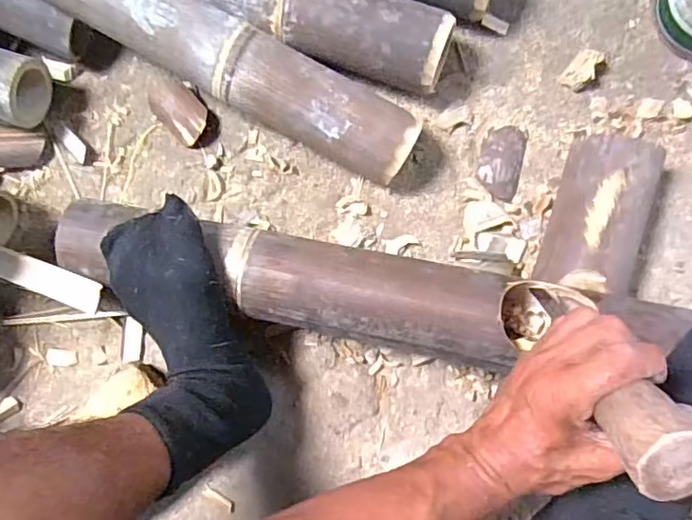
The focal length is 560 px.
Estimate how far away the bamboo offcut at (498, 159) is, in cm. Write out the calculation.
Endpoints: (511, 125), (496, 200)
Physical size ~ 7.3 cm
Size in pixels = sqrt((511 - 496)**2 + (200 - 125)**2) = 76 px
Depth = focal length * physical size / size in pixels = 560 * 7.3 / 76 = 53.8 cm
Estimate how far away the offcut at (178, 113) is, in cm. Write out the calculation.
Endpoints: (153, 82), (202, 134)
Physical size ~ 7.3 cm
Size in pixels = sqrt((202 - 153)**2 + (134 - 82)**2) = 71 px
Depth = focal length * physical size / size in pixels = 560 * 7.3 / 71 = 57.6 cm
